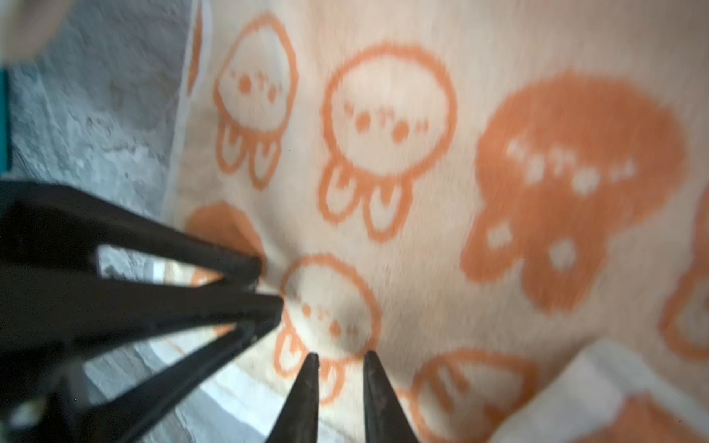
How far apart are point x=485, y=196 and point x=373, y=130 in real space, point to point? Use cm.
4.5 centimetres
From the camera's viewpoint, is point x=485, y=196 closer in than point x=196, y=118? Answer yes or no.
Yes
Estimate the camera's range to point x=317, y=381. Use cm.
8.0 centimetres
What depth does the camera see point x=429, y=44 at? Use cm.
8.9 centimetres
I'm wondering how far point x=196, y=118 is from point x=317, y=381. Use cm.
12.9 centimetres
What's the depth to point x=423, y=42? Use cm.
8.9 centimetres
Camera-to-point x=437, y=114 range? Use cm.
9.0 centimetres
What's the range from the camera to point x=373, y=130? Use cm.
9.8 centimetres
